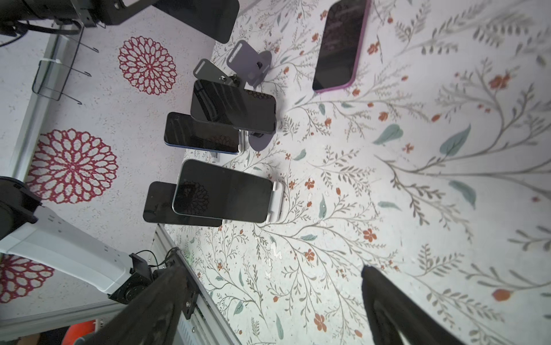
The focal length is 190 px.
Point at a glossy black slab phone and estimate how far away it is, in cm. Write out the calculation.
Position in the image: (234, 107)
Endpoints: (192, 98), (274, 115)
Span in the image = sqrt((274 - 192)^2 + (115 - 98)^2) = 84 px
True span: about 14.5 cm
Depth = focal length * true span / span in the image = 190 * 14.5 / 84 = 32.8 cm
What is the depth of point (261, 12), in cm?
52.4
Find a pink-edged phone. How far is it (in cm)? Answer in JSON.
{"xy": [347, 16], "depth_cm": 30.0}
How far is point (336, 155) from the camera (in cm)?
27.7
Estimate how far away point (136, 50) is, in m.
0.630
